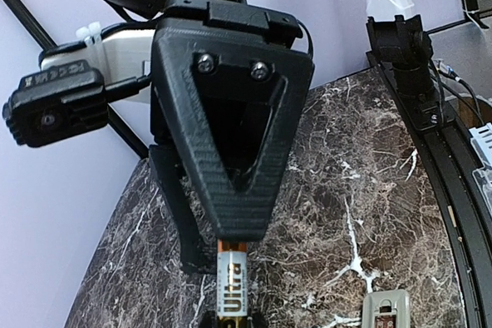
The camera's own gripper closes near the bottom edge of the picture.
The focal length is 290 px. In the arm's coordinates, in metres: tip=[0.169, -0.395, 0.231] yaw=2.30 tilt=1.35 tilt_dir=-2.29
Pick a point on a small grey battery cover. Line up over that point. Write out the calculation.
Small grey battery cover: at (386, 325)
Spot straight below the gripper: (233, 321)
Error right in the image ≈ 0.050 m
Error up in the image ≈ 0.037 m
Image right, in the arm's axes = (cos(yaw), sin(yaw)) = (cos(2.30), sin(2.30)) = (-0.666, 0.746)
Image up, in the arm's axes = (-sin(yaw), cos(yaw)) = (-0.746, -0.666)
Move = error right × image right + error up × image up = 0.050 × (-0.666, 0.746) + 0.037 × (-0.746, -0.666) = (-0.061, 0.013) m
Target = tip + move = (0.169, -0.395) + (-0.061, 0.013) = (0.108, -0.382) m
Distance to move = √((-0.061)² + 0.013²) = 0.062 m
Already lined up (within 0.02 m)? 0.062 ≥ 0.02, so no
